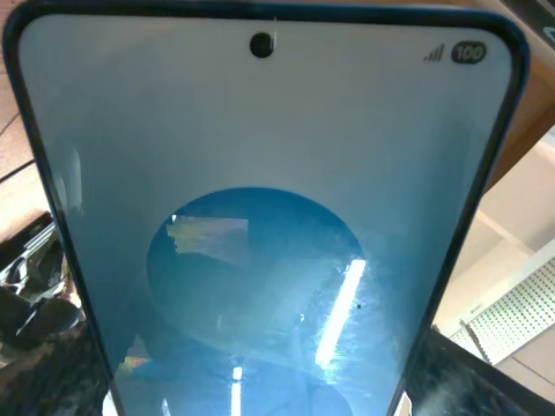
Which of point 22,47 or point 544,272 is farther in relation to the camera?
point 544,272

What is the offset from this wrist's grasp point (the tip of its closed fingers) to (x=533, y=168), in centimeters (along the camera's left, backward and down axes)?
(-154.2, -219.4, -27.4)

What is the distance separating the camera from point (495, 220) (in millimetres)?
2406

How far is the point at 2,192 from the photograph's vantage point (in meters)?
0.444

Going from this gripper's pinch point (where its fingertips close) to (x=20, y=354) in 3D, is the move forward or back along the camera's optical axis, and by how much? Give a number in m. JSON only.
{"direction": "forward", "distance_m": 0.389}

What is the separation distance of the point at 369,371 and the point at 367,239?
0.123 ft

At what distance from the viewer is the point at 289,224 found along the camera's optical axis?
68mm

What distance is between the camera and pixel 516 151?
88.5cm

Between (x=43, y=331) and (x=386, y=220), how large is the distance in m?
0.569

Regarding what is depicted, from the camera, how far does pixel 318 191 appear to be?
0.065 m

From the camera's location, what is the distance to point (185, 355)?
0.086m

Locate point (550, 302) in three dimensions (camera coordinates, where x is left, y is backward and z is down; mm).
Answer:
(-1595, -2222, 551)

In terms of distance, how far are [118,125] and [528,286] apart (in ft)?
9.321

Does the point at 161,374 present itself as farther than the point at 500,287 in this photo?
No

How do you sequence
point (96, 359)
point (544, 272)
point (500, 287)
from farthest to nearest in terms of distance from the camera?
point (500, 287) > point (544, 272) > point (96, 359)

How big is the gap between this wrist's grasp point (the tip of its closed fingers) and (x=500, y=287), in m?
2.879

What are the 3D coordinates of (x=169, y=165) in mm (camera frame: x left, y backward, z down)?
(18, -63, -7)

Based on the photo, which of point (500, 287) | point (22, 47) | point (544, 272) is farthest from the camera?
point (500, 287)

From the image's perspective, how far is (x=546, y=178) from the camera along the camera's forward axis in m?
2.295

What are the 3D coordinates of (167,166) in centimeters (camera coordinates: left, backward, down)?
(1.9, -6.3, -0.7)

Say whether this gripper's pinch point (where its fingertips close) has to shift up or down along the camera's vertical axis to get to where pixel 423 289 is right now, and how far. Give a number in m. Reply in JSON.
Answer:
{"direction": "up", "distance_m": 0.018}

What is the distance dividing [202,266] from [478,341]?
2.906 meters

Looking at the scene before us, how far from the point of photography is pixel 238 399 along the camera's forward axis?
0.308 feet

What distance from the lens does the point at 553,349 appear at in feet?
7.121

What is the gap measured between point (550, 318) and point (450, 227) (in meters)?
2.698

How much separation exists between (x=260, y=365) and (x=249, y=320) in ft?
0.048

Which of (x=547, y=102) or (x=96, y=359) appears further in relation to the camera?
(x=547, y=102)
